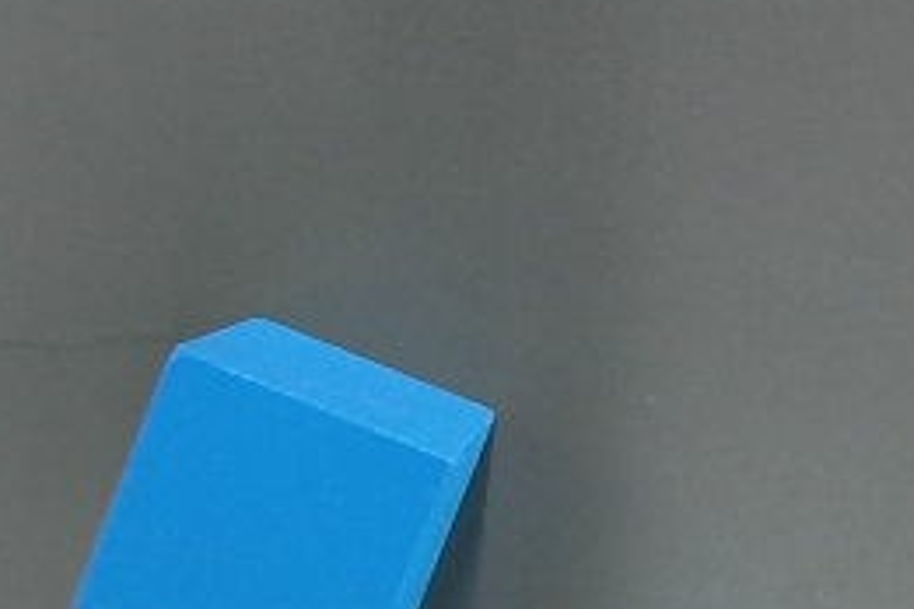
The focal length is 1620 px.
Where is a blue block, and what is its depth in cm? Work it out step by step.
Position in the image: (299, 477)
Edges: (133, 455), (429, 573)
Size in pixels = √((429 - 133)² + (573 - 455)²) = 319 px
True size ≈ 5.2 cm
Distance from the camera = focal length · true size / size in pixels = 1620 · 5.2 / 319 = 26.4 cm
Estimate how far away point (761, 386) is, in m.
0.316
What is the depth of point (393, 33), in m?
0.315
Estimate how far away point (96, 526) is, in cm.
32.0
